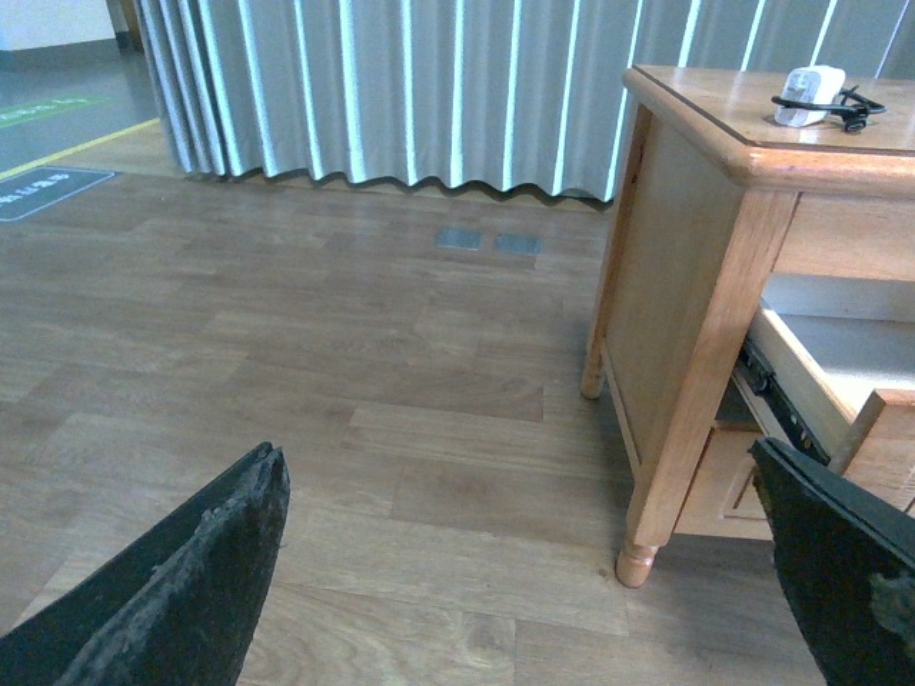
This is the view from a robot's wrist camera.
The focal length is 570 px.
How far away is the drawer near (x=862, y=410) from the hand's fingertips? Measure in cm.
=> The fingertips are 31.0 cm from the drawer near (x=862, y=410).
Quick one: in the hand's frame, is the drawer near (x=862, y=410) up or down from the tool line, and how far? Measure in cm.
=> In the tool frame, the vertical correction needed to align with the drawer near (x=862, y=410) is 12.2 cm down.
